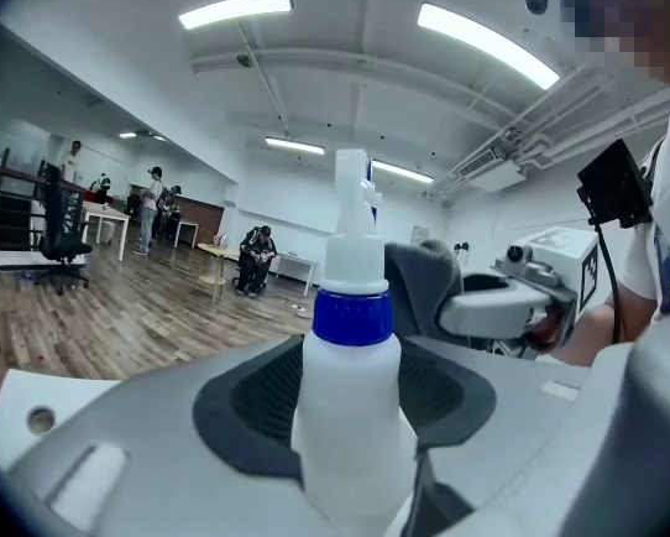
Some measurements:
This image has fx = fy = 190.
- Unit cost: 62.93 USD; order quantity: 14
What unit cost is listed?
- The listed unit cost is 62.93 USD.
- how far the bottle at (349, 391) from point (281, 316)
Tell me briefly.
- The segment joining the bottle at (349, 391) and point (281, 316) has a length of 2.76 metres.
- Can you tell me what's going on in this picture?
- A gripper with dark pads is around a white bottle, in a bright room with a wood-look floor where several people are standing or sitting in the background.
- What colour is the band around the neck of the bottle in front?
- The band around the bottle's neck is blue.
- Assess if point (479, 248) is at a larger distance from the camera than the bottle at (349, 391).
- yes
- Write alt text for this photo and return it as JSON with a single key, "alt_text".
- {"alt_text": "Close view of a white plastic bottle held in a gripper, with a large white room, tables and several people in the background."}
